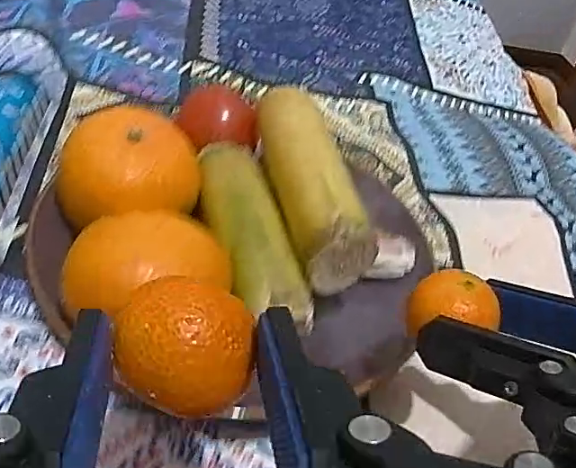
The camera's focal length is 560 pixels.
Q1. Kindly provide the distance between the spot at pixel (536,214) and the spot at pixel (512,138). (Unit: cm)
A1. 9.9 cm

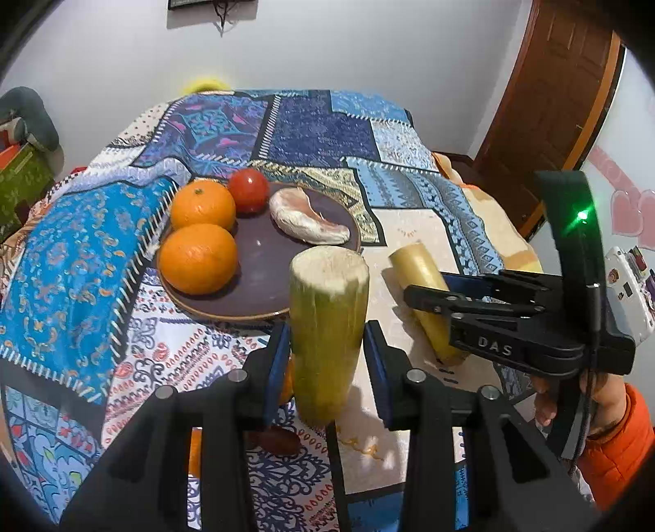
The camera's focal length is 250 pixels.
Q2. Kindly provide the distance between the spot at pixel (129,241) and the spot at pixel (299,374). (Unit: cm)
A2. 22.0 cm

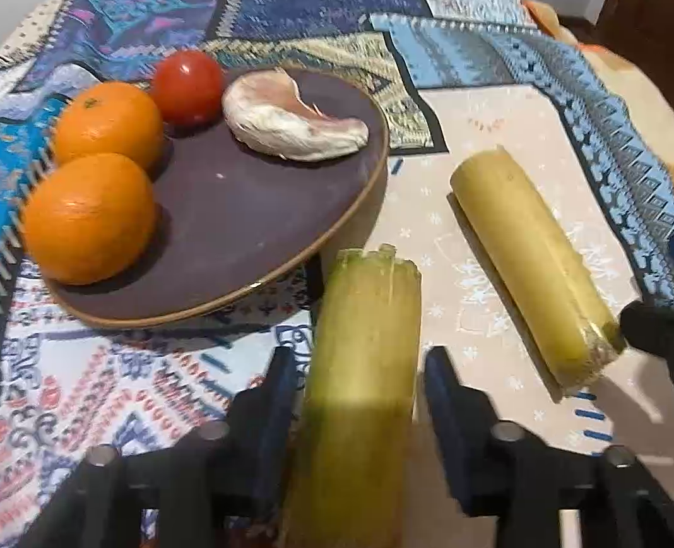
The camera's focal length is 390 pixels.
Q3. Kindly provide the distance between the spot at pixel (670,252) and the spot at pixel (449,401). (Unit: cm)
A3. 13.3 cm

